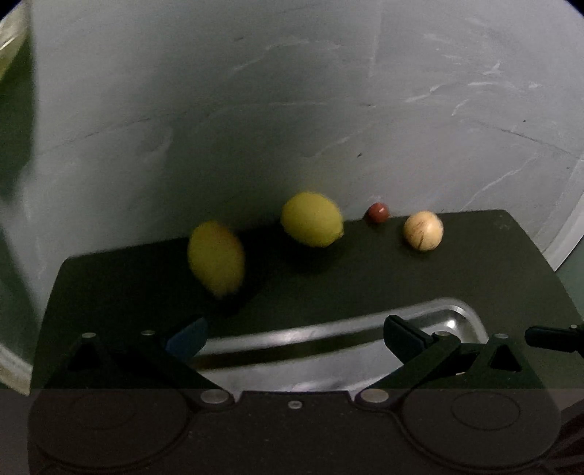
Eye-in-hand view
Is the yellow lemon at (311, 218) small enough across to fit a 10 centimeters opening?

yes

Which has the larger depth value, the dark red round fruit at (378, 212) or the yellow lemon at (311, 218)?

the dark red round fruit

